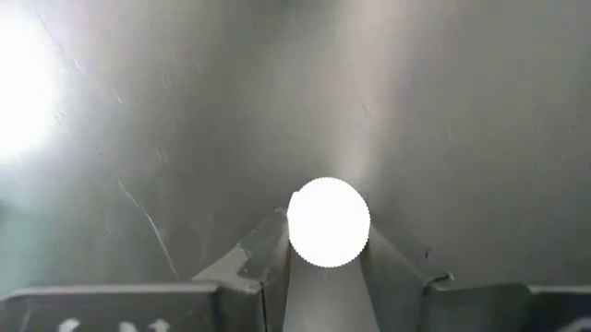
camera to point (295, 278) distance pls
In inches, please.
7.2 inches from the camera.
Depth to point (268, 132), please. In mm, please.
About 191 millimetres from the camera.
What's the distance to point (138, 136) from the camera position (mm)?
194 millimetres or so.
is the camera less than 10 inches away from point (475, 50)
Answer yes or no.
Yes.
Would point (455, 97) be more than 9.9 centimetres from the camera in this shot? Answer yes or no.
Yes.
